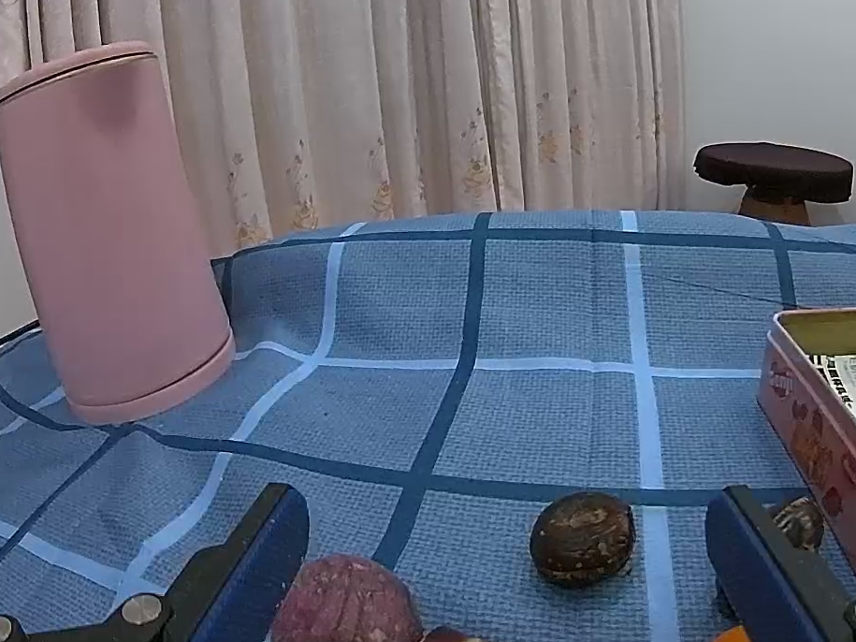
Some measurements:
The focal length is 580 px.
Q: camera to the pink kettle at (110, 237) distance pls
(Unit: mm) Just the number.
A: 276
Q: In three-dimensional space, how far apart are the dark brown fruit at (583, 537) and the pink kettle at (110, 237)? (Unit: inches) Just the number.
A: 12
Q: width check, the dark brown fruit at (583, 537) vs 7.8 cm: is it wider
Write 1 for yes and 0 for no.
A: 0
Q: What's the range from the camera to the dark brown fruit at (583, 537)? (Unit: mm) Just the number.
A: 188
